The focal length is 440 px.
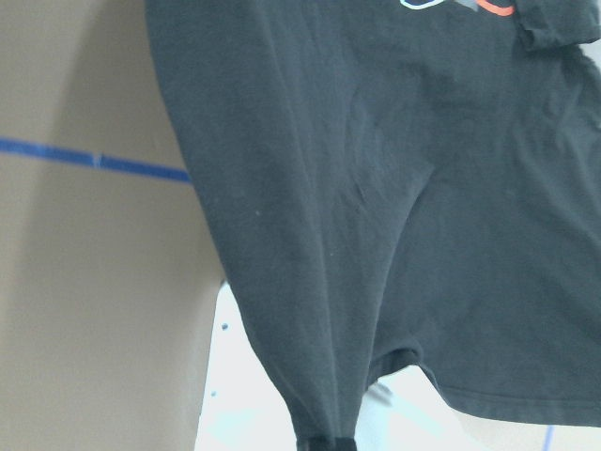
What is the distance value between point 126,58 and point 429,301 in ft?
1.005

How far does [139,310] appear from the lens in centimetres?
35.3

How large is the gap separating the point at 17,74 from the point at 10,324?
0.176 m

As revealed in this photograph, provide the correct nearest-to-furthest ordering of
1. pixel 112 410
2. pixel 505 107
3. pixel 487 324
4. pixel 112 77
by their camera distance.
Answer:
pixel 112 77 < pixel 112 410 < pixel 487 324 < pixel 505 107

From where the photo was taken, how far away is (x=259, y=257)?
19.5 cm

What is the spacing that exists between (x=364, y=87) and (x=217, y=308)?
22.6 centimetres

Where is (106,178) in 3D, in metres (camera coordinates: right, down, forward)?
(-0.146, -0.037, 0.329)

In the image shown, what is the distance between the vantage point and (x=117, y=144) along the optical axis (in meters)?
0.329

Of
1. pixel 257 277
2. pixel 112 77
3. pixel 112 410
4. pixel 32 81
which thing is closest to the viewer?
pixel 257 277

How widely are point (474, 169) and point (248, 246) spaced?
1.034 feet

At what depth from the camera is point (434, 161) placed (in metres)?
0.408

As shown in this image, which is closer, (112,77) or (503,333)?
(112,77)

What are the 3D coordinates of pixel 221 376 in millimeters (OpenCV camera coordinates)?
(-68, 126, 372)

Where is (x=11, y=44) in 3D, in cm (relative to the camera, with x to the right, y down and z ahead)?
(-19.5, -12.4, 29.2)

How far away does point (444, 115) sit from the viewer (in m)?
0.415

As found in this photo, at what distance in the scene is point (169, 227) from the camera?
35.4cm

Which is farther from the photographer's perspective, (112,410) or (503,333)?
(503,333)

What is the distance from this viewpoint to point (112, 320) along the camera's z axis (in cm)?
34.5

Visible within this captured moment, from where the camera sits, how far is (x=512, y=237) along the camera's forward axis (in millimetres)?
449

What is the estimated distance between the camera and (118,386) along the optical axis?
354 millimetres

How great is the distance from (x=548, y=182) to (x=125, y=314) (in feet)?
1.438

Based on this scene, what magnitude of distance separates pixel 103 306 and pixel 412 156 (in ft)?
0.941

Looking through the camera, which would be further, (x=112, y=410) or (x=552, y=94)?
(x=552, y=94)
